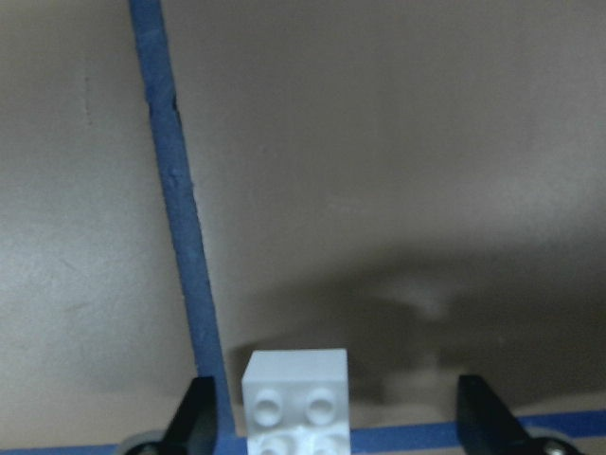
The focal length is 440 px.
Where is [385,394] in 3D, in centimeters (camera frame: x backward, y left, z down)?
(-15.9, -2.9, 6.1)

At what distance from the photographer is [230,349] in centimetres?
16.0

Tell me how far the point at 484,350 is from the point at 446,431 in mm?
34

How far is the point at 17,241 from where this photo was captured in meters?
0.159

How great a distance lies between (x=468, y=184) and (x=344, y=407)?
8.2 centimetres

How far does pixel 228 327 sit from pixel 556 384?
117 millimetres

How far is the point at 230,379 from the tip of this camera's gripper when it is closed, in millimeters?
40

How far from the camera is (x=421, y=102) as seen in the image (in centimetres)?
13.9

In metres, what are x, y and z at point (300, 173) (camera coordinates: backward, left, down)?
(-0.146, 0.002, -0.018)

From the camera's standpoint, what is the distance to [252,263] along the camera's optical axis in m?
0.154

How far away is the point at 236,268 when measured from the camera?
0.155 m

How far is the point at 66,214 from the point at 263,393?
0.093 metres

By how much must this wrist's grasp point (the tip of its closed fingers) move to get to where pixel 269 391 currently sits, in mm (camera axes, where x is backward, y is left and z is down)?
(20, 24, -6)

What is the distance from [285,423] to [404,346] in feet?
0.159

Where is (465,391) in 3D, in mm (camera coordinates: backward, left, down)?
(-148, -53, 55)

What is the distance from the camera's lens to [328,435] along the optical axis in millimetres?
140

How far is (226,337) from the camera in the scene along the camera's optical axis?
160 millimetres

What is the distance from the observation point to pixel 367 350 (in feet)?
0.512

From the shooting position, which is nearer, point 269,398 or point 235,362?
point 269,398

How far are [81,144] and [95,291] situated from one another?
2.08 inches

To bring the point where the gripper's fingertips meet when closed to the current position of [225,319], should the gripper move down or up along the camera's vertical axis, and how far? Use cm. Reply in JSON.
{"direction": "up", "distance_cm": 2.5}

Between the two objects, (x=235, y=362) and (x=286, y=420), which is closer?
(x=286, y=420)

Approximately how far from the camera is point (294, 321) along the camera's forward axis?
15.6 centimetres

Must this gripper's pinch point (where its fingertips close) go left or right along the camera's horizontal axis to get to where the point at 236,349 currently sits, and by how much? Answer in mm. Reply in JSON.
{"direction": "left", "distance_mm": 38}
